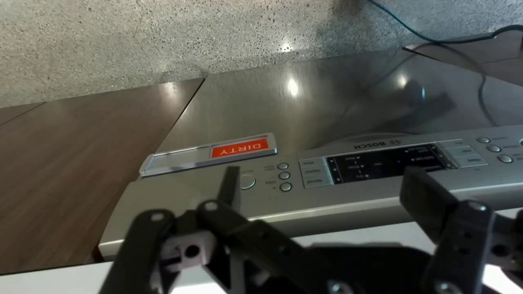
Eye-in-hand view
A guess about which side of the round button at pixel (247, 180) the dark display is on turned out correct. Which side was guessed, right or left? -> right
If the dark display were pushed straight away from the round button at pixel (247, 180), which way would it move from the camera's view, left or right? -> right
